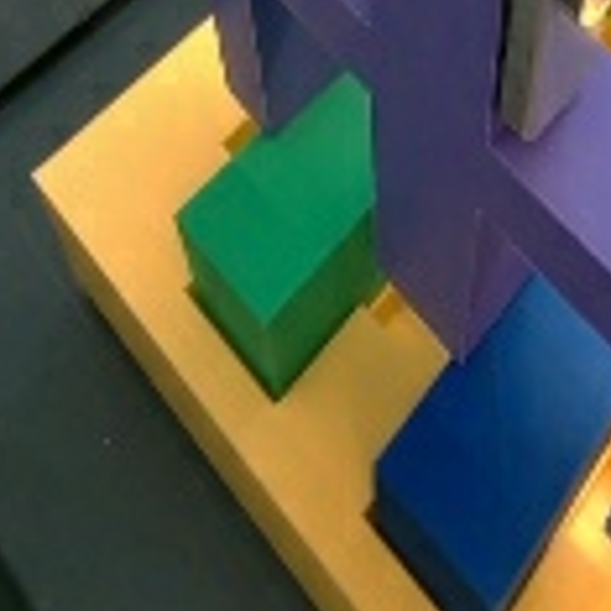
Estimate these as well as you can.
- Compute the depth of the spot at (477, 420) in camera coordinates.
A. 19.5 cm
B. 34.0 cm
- A.
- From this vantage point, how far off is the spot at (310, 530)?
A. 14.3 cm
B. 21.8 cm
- B.
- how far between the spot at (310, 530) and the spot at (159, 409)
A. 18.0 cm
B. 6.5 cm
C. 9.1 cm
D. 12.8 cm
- C.
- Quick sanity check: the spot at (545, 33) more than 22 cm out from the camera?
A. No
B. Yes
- A.
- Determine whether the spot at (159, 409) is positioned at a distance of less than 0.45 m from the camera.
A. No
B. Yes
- B.
